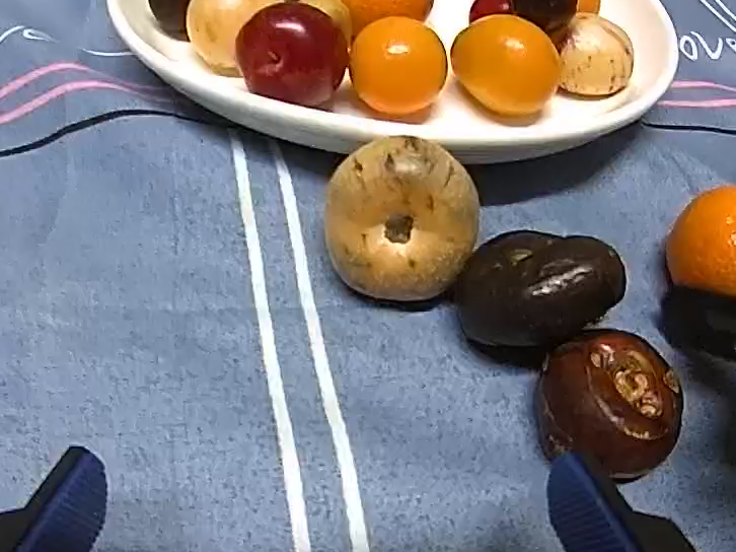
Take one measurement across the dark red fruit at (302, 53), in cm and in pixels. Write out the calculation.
Real size ≈ 3.8 cm
Opposite edges: (237, 39), (347, 64)
Size in the image = √((347 − 237)² + (64 − 39)²) = 113 px
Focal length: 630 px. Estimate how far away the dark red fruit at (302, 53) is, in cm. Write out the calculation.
Depth = focal length × real size / size in the image = 630 × 3.8 / 113 = 21.2 cm
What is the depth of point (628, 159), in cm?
22.0
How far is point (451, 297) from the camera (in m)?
0.181
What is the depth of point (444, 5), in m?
0.281
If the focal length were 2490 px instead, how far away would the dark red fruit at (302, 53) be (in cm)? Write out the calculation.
Depth = focal length × real size / size in the image = 2490 × 3.8 / 113 = 83.7 cm
